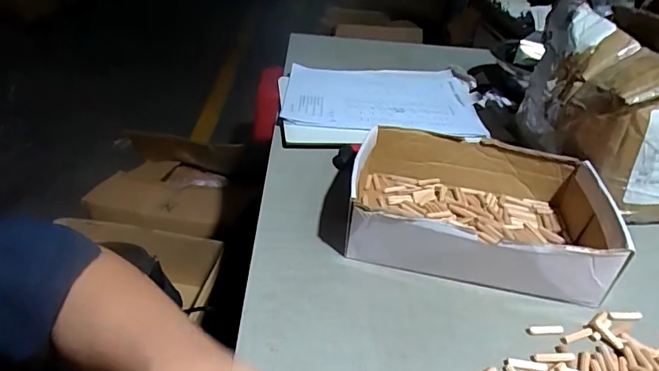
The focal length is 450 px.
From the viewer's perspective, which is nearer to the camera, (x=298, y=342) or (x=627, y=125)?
(x=298, y=342)

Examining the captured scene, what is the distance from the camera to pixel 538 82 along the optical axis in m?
0.53

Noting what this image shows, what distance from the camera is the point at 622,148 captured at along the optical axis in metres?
0.44

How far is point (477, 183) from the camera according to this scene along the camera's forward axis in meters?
0.51

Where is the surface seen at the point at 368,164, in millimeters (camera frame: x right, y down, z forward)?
(45, -24, 519)

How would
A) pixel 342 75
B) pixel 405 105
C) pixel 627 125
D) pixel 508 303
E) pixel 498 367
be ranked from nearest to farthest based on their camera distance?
pixel 498 367
pixel 508 303
pixel 627 125
pixel 405 105
pixel 342 75

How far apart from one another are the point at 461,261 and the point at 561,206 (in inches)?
6.75

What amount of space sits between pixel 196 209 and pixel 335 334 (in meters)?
0.80

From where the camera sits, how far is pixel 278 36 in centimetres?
111.3

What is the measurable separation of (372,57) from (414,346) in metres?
0.78

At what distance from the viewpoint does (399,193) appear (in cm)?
49.4

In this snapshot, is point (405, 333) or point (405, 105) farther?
point (405, 105)

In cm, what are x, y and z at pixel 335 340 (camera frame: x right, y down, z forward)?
(0.5, 11.9, 34.5)

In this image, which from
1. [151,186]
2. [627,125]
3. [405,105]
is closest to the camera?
[627,125]

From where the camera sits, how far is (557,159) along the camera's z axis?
475 millimetres

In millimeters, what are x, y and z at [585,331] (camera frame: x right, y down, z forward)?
(207, 118, 363)

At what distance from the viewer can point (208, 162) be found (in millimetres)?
1282

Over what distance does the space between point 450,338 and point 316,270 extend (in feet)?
0.41

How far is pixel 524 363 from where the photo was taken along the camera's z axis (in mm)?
336

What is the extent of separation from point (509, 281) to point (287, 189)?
248 millimetres

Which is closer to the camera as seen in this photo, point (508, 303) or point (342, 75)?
point (508, 303)

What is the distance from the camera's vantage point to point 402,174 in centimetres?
52.2

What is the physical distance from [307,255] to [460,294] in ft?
0.46
